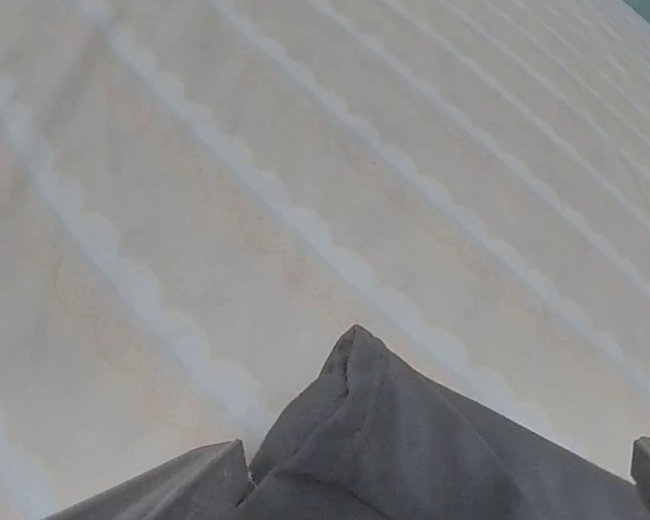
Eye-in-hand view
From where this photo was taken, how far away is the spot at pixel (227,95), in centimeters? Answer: 23.8 centimeters.
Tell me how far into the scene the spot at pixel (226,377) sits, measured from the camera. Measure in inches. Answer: 6.5 inches.
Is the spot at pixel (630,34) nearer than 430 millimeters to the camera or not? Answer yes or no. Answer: No.
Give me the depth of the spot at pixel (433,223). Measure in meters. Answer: 0.231 meters.
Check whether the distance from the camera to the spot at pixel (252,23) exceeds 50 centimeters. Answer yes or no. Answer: No.
